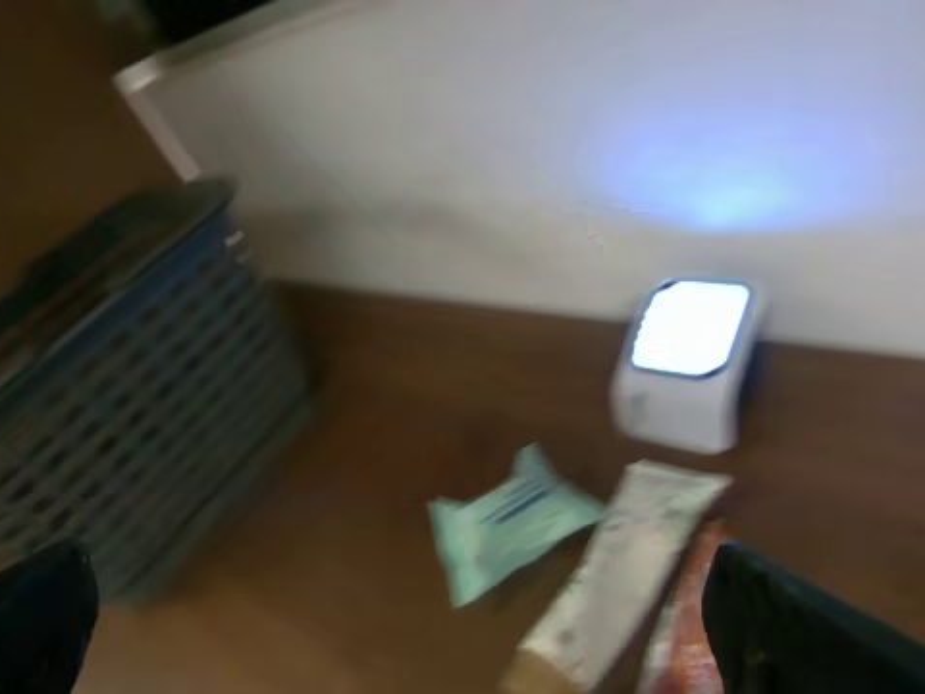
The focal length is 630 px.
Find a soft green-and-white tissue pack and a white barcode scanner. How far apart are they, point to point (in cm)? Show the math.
Soft green-and-white tissue pack: pixel (500, 529), depth ≈ 47.9 cm
White barcode scanner: pixel (687, 367), depth ≈ 48.7 cm
Offset in the image plane ≈ 19.2 cm
Depth offset = 48.7 - 47.9 = 0.8 cm
Straight-line distance = √(offset in the image plane² + depth offset²) = √(19.2² + 0.8²) = 19.2 cm
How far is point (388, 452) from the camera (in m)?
0.66
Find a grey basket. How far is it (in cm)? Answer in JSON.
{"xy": [87, 421], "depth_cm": 55.6}
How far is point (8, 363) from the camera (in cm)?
73.8
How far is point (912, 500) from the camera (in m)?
0.41
